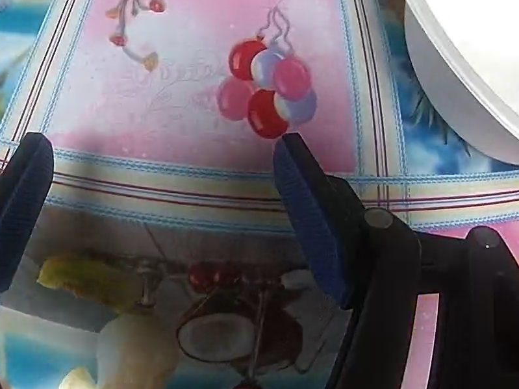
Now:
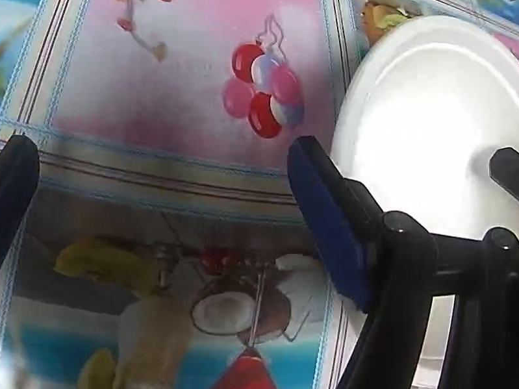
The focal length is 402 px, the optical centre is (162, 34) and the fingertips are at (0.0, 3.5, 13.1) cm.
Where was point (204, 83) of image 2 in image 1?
[198, 87]
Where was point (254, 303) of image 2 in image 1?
[253, 327]
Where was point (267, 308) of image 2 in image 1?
[270, 334]
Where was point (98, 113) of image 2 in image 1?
[88, 127]
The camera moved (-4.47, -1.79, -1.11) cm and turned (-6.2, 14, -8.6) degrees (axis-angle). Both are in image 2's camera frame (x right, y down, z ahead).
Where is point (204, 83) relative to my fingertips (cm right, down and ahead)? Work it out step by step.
Same point in image 1: (198, 87)
Lens distortion: small
Corrected for the turn = (198, 87) rotated by (6.2, -14, 8.6) degrees = (94, 41)
Shift in x = 94 - 204 = -110 px
Pixels from centre = 94 - 162 = -68 px
Depth = (focal length * move right - pixels from centre * move ahead) / shift = (402 * (-4.47) - (-68) * (-1.11)) / (-110) = (-1796.94 - 75.48) / (-110) = -1872.42 / (-110) = 17.0 cm
Right of the camera = (x - centre x) * depth / focal length = (204 - 162) * 17.0 / 402 = 1.8 cm
Down from the camera = (y - centre y) * depth / focal length = (83 - 34) * 17.0 / 402 = 2.1 cm
Offset = (right, down, depth) - fingertips = (1.8, 2.1, 17.0) - (0.0, 3.5, 13.1) = (1.8, -1.4, 3.9) cm
If I closed now, would that point be between the fingertips? no
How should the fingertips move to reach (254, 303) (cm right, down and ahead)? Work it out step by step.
Same point in image 1: (253, 327)
Lens distortion: noticeable, but triangulation still works here
Corrected for the turn = (253, 327) rotated by (6.2, -14, 8.6) degrees = (113, 264)
Shift in x = 113 - 254 = -141 px
Pixels from centre = 113 - 162 = -49 px
Depth = (focal length * move right - pixels from centre * move ahead) / shift = (402 * (-4.47) - (-49) * (-1.11)) / (-141) = (-1796.94 - 54.39) / (-141) = -1851.33 / (-141) = 13.1 cm
Right of the camera: about 3.7 cm
Down from the camera: about 10.7 cm
Offset = (right, down, depth) - fingertips = (3.7, 10.7, 13.1) - (0.0, 3.5, 13.1) = (3.7, 7.2, 0.0) cm
If I closed now, would that point be between the fingertips? no
